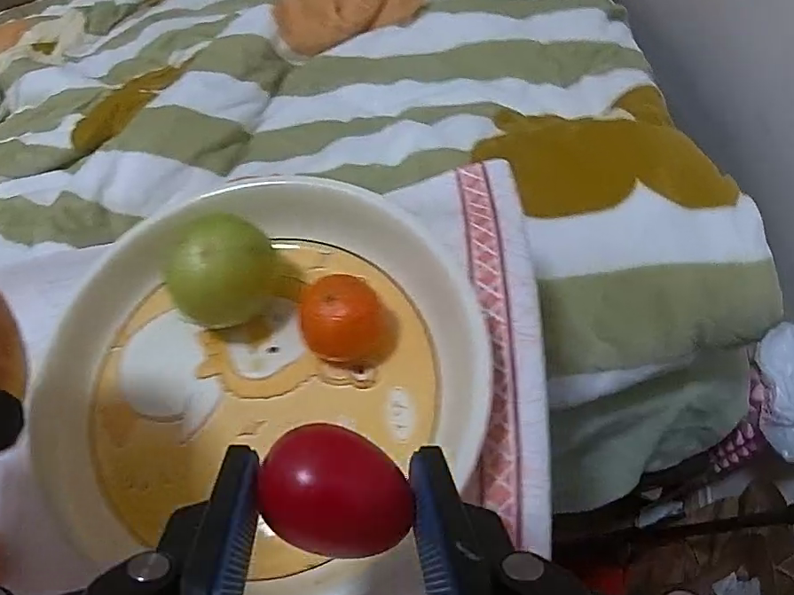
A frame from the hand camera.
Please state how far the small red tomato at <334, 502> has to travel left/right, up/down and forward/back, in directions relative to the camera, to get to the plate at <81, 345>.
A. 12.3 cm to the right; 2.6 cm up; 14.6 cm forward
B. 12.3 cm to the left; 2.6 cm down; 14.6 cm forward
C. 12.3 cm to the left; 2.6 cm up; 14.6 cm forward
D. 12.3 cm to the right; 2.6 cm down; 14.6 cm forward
C
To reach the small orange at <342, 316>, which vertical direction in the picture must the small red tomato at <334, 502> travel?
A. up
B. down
A
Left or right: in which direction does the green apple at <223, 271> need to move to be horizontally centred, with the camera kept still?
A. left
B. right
B
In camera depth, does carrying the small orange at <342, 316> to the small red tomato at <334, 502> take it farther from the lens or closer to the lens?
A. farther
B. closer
B
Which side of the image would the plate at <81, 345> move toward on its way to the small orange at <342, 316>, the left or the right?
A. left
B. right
B
